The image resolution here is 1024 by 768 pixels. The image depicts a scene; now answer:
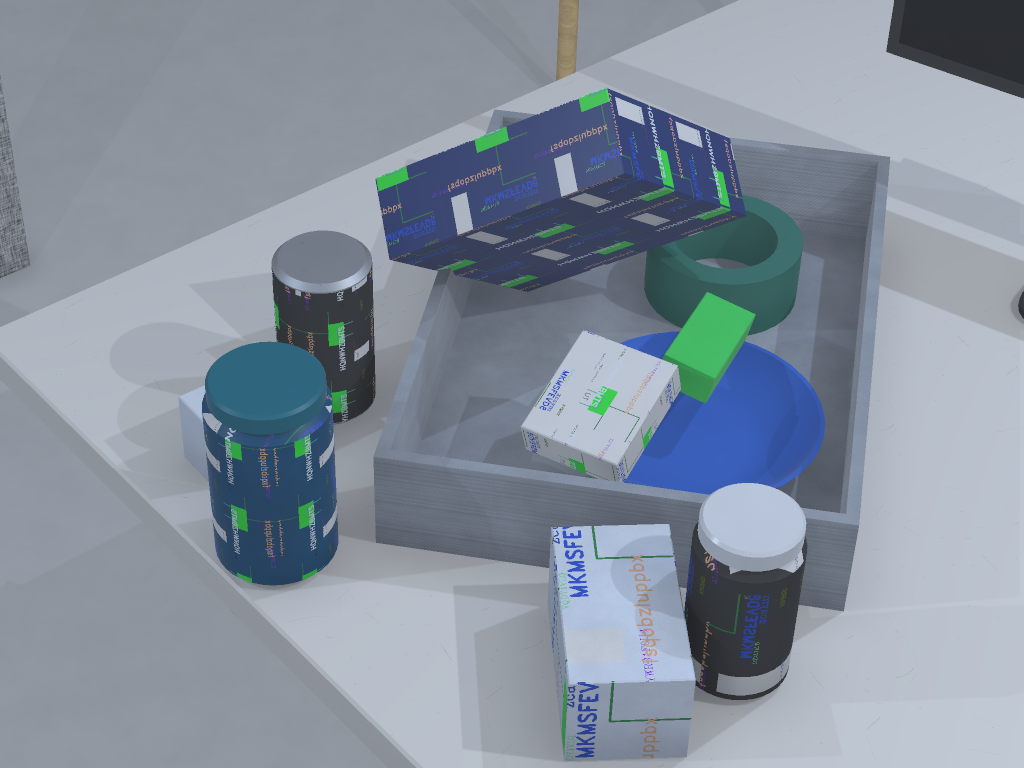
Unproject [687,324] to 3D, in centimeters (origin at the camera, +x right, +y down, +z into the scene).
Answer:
(11.8, -4.0, 142.4)

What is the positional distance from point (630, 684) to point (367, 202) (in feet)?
1.905

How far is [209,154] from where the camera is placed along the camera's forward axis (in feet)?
9.729

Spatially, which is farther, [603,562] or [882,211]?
[882,211]

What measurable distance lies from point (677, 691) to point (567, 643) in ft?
0.223

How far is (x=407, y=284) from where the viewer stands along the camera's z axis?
1566mm

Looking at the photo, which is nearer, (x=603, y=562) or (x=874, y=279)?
(x=603, y=562)

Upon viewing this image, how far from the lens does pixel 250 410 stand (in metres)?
1.239

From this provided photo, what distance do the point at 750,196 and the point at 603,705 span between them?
1.776 ft

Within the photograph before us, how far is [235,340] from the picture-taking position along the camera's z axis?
1.512 meters

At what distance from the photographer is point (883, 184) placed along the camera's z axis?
154.7 centimetres

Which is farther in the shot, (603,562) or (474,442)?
(474,442)

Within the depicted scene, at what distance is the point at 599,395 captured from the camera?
135.8 cm

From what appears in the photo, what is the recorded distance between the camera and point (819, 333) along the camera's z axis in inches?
60.15

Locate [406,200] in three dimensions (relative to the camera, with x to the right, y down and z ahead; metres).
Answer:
(-0.070, -0.122, 1.409)

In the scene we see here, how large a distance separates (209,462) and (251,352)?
72 mm

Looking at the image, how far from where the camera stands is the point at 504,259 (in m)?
1.461

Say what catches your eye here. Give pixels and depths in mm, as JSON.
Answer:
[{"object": "jar", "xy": [271, 463], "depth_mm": 1254}]
